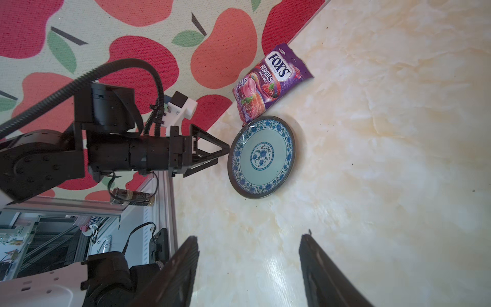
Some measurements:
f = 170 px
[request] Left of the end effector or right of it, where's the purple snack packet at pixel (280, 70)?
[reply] right
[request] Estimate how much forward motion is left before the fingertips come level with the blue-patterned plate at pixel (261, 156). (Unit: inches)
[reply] 9 in
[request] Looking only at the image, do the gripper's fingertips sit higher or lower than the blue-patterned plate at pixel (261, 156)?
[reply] lower
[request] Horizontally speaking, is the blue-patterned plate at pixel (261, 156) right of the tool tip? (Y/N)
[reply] Y
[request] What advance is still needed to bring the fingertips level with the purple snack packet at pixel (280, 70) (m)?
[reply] 0.31 m
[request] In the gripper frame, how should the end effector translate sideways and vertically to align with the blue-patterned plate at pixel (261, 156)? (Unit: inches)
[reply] right by 1 in; down by 3 in
